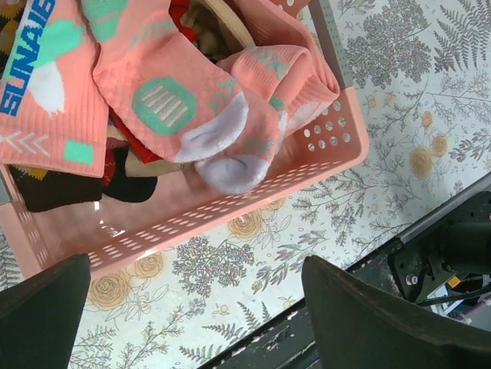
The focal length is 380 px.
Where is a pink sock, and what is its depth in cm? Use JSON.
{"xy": [49, 111], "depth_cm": 26.5}
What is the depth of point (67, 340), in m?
0.12
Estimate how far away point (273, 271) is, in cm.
39.4
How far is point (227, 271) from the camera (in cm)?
37.5
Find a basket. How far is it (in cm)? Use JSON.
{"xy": [119, 231], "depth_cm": 33.1}
